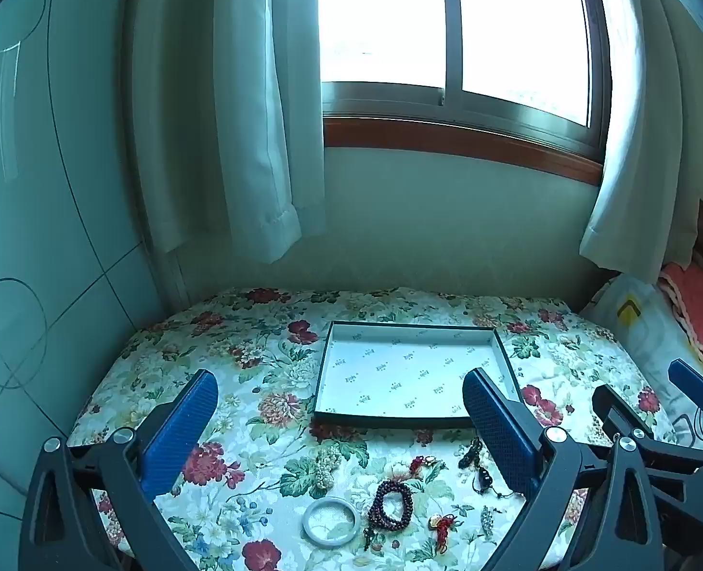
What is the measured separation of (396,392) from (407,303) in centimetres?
26.2

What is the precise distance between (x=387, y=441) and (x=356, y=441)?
1.80 inches

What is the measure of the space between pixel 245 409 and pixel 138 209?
0.61 m

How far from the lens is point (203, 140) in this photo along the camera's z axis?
21.07 inches

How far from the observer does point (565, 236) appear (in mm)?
702

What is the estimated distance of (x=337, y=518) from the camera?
27.9cm

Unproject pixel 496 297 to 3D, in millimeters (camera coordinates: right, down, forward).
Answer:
(388, 31, 725)

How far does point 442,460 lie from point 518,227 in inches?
24.56

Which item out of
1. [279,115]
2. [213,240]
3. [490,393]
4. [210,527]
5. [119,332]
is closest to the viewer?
[490,393]

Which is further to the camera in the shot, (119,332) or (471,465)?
(119,332)

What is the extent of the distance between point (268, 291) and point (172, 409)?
0.68 m

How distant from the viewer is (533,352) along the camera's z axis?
1.722 ft

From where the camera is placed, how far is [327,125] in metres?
0.59

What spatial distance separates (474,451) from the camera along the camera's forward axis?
34.9 centimetres

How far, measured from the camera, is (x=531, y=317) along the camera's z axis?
655 mm

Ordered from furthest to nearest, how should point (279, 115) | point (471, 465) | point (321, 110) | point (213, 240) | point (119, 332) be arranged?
point (213, 240) > point (119, 332) > point (321, 110) > point (279, 115) > point (471, 465)

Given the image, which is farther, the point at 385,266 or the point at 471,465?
the point at 385,266

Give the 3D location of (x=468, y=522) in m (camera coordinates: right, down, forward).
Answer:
(0.152, 0.296, 0.263)

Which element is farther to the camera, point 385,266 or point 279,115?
point 385,266

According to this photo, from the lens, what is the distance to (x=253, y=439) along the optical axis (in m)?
0.37

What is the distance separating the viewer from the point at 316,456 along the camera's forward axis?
357mm

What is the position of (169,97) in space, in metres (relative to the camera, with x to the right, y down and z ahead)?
(-0.370, -0.393, 0.434)

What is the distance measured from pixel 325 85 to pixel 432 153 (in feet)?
1.13
